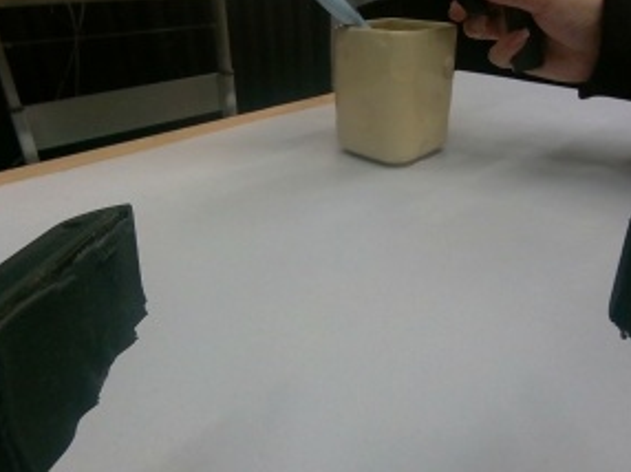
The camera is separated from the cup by 36.9 centimeters.
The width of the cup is 9.8 centimeters.
